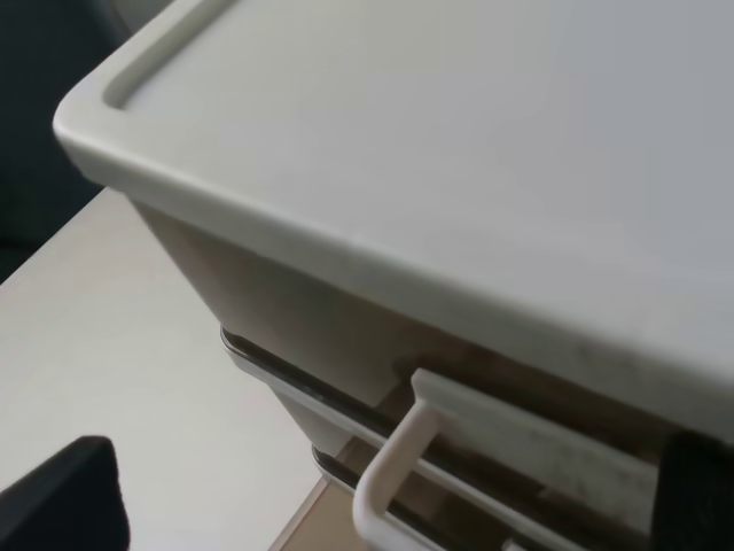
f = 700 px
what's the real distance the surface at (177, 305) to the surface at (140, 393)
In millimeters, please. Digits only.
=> 70
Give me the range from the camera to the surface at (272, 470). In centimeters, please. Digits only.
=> 41.0
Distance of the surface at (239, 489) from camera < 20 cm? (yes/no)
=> no
